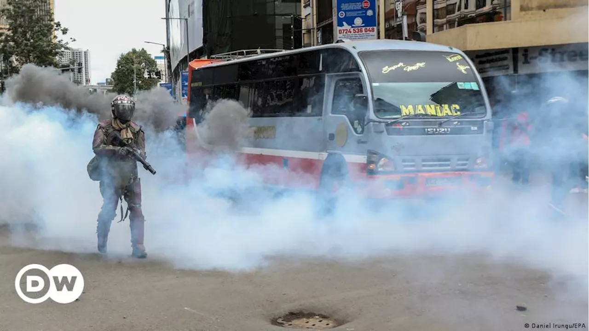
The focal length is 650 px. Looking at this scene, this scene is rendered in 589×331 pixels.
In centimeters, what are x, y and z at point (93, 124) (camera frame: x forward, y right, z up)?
(1094, -340, 69)

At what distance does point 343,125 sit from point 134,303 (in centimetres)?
488

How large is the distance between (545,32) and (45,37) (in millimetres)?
33667

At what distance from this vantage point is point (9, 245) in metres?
7.92

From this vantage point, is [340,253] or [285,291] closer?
[285,291]

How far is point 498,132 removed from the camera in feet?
30.9

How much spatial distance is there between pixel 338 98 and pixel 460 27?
7061mm

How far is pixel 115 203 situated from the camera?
7328mm

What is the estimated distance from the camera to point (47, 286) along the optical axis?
6.05 meters

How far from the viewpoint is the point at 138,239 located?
7160mm

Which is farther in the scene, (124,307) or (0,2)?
(0,2)

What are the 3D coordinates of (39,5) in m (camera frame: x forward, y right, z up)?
(40.72, -16.07, 10.07)

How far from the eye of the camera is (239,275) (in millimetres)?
6250

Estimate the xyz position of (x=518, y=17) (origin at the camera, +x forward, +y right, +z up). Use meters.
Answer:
(15.24, 5.29, 3.50)

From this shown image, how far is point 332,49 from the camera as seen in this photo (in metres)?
10.2

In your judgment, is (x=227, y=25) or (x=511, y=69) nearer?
(x=511, y=69)

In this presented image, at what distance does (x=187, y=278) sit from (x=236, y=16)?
4140 centimetres

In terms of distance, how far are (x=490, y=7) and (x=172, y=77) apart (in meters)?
61.4

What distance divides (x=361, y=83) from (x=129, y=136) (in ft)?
11.7

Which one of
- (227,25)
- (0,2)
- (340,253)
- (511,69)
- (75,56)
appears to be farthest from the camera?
(0,2)

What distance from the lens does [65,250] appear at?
7.50m

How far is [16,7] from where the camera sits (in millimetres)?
39156

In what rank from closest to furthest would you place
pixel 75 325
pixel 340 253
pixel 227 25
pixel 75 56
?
pixel 75 325, pixel 340 253, pixel 227 25, pixel 75 56
